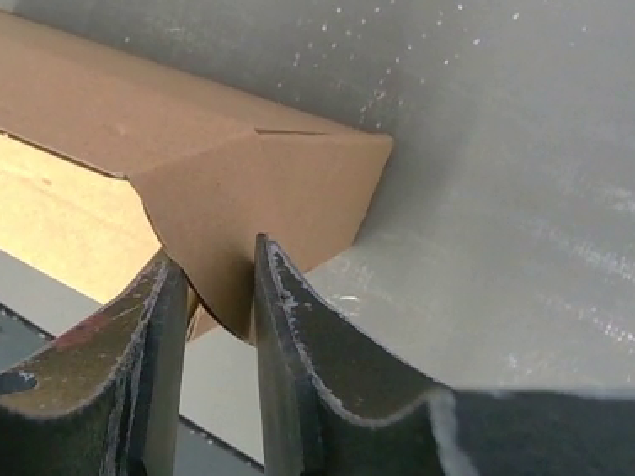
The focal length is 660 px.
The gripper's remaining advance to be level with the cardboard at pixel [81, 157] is 2.8 cm.
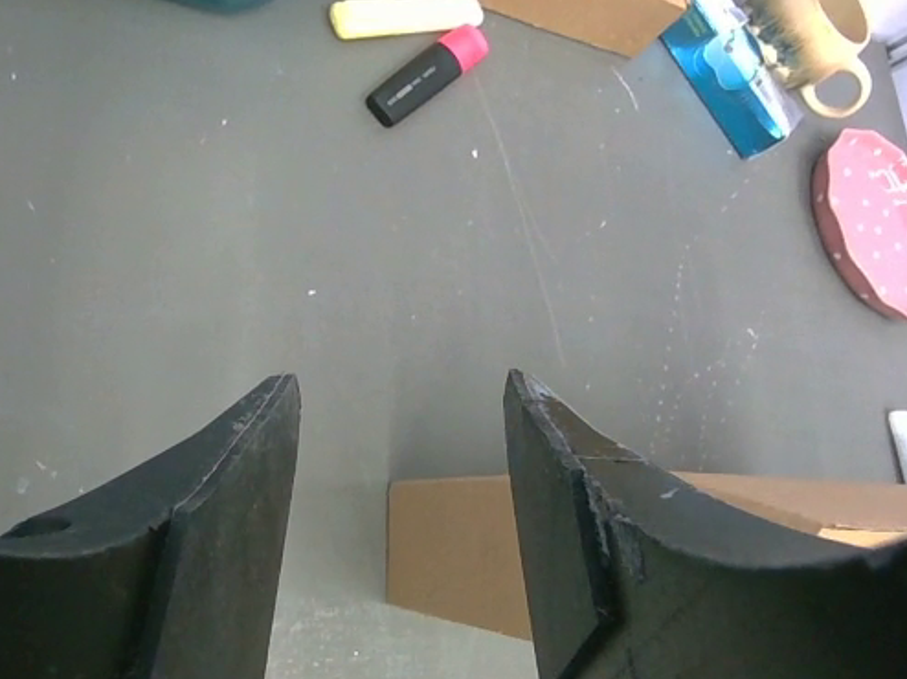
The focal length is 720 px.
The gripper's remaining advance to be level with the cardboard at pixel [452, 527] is 4.9 cm.
